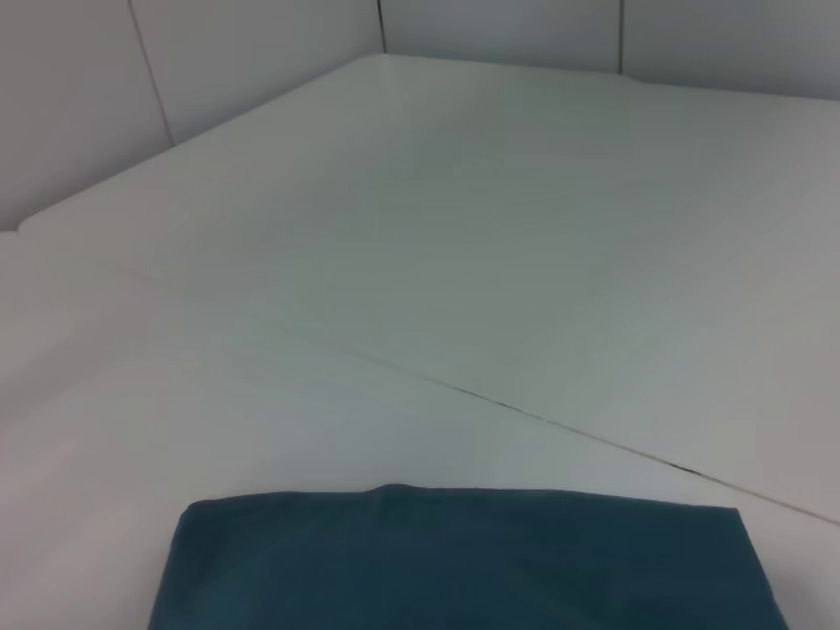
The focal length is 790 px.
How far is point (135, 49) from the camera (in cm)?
87.7
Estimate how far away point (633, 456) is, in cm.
44.1
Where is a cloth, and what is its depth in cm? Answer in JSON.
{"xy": [391, 557], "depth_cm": 39.8}
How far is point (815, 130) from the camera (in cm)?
77.2
